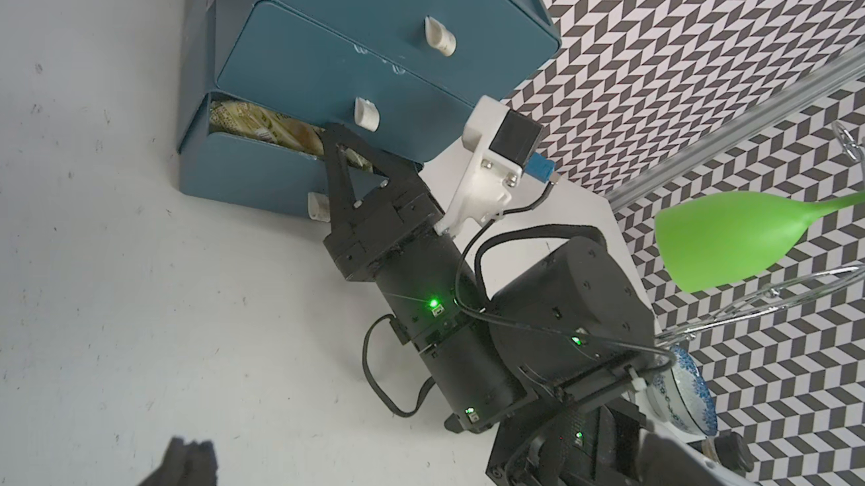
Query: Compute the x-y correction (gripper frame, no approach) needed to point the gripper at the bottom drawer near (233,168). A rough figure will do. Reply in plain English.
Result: The gripper should go 119mm to the left and 42mm down.
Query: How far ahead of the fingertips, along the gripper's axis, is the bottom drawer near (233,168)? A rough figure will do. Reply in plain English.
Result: Approx. 230mm.
